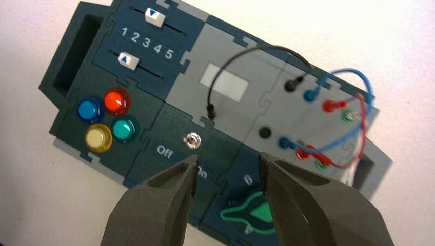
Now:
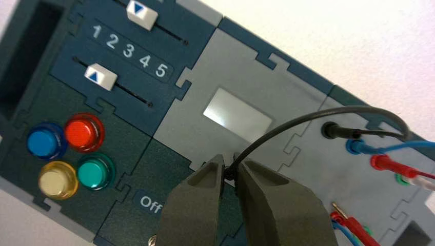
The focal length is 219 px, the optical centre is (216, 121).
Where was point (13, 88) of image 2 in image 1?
[66, 75]
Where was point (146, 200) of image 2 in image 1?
[161, 148]
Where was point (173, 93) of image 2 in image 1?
[178, 68]
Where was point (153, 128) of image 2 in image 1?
[164, 95]
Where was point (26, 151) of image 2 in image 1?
[77, 117]
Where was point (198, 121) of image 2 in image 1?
[196, 87]
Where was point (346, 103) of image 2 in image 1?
[300, 66]
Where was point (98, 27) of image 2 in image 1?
[126, 28]
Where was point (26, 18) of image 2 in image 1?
[78, 27]
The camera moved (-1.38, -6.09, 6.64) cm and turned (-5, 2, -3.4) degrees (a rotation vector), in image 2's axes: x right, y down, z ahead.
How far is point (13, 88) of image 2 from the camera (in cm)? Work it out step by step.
Match in image 1: (66, 75)
Lens distortion: small
Corrected for the turn = (66, 75) rotated by (5, -2, 3.4) degrees = (54, 44)
Disparity in y = 44 − 88 = -44 px
Pixels from centre = 44 − 121 = -77 px
Depth = (focal length × move down − pixels from centre × move ahead) ÷ disparity = (219 × (-6.09) − (-77) × 6.64) ÷ (-44) = (-1333.71 − (-511.28)) ÷ (-44) = -822.43 ÷ (-44) = 18.7 cm
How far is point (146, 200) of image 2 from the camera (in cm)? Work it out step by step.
Match in image 1: (161, 148)
Lens distortion: small
Corrected for the turn = (161, 148) rotated by (5, -2, 3.4) degrees = (152, 125)
Disparity in y = 125 − 200 = -75 px
Pixels from centre = 125 − 121 = 4 px
Depth = (focal length × move down − pixels from centre × move ahead) ÷ disparity = (219 × (-6.09) − 4 × 6.64) ÷ (-75) = (-1333.71 − 26.56) ÷ (-75) = -1360.27 ÷ (-75) = 18.1 cm
